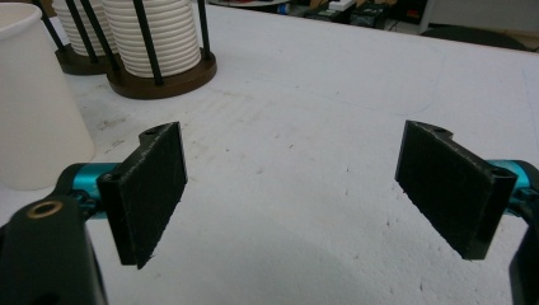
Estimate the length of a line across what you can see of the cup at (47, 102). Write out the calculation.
Actual size ~ 9.0 cm
Opposite edges: (47, 33), (47, 186)
Size in the image = 186 - 33 = 153 px
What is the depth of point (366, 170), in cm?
17.4
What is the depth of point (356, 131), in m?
0.205
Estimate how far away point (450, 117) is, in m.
0.216
